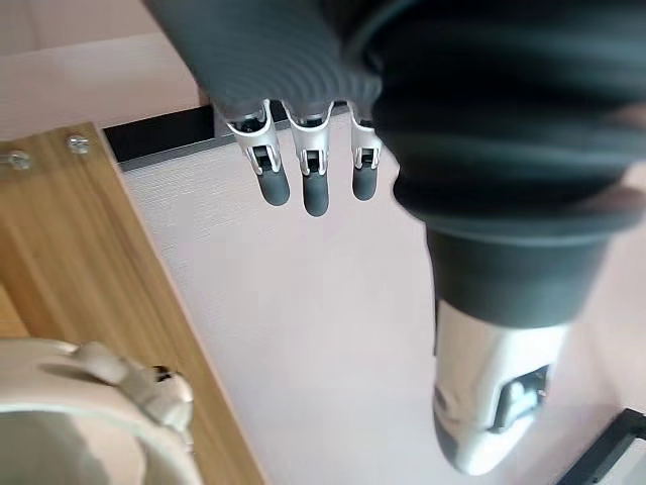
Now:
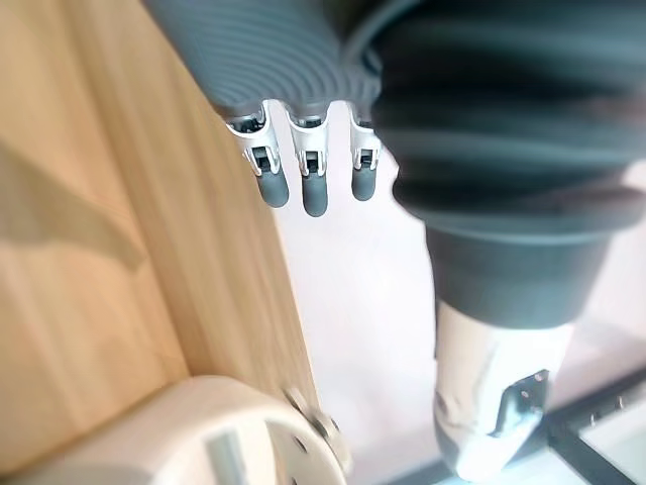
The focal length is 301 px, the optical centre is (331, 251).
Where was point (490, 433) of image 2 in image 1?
on the gripper
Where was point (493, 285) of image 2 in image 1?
on the gripper
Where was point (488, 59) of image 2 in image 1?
on the gripper
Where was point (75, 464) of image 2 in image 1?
out of view
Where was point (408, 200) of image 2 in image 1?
on the gripper
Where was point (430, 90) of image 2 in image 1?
on the gripper
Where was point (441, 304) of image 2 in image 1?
on the gripper
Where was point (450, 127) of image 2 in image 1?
on the gripper
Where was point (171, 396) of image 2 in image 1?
out of view
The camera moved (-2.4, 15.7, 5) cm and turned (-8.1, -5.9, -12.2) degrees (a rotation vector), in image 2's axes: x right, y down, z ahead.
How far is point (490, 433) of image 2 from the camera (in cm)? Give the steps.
Match in image 1: it moves with the camera, so can't triangulate
Depth ≈ 7.6 cm
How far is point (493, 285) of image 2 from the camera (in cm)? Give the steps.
Match in image 1: it moves with the camera, so can't triangulate
Depth ≈ 5.7 cm
